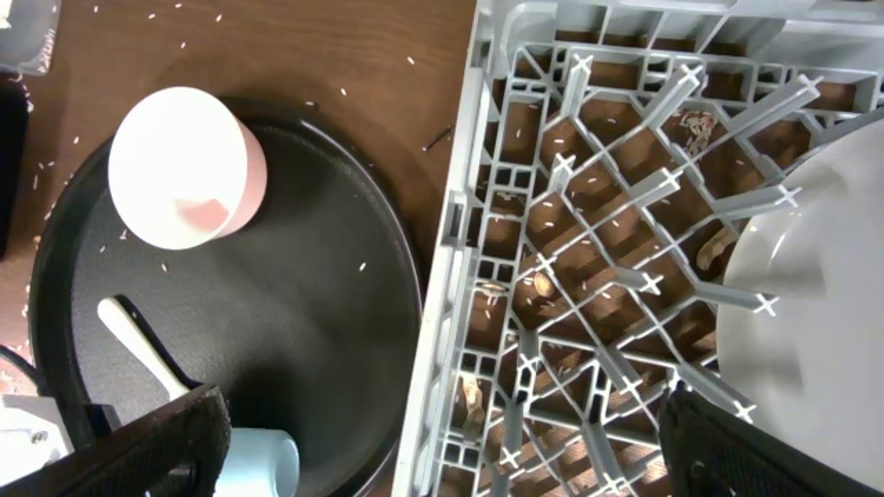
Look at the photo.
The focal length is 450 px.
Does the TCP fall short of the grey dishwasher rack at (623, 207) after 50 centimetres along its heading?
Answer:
No
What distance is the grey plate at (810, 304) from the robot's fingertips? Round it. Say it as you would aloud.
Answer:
Twenty-five centimetres
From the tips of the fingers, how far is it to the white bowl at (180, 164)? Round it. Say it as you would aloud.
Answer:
Thirty-six centimetres
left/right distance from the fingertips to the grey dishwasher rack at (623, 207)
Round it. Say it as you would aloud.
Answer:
Right by twelve centimetres
